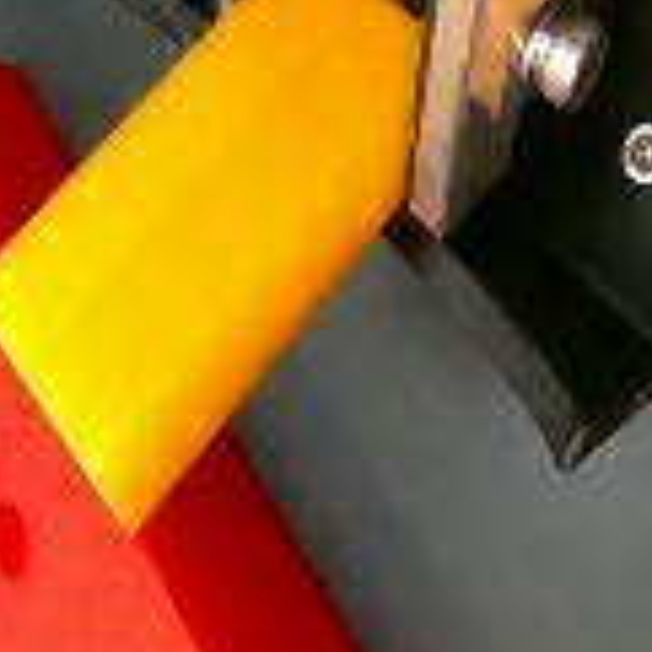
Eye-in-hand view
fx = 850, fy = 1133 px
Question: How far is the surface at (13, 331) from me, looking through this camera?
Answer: 121 millimeters

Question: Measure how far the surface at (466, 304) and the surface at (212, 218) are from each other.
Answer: 44 millimeters

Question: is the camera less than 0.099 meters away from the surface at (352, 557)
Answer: no

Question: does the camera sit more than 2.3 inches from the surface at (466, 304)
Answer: yes

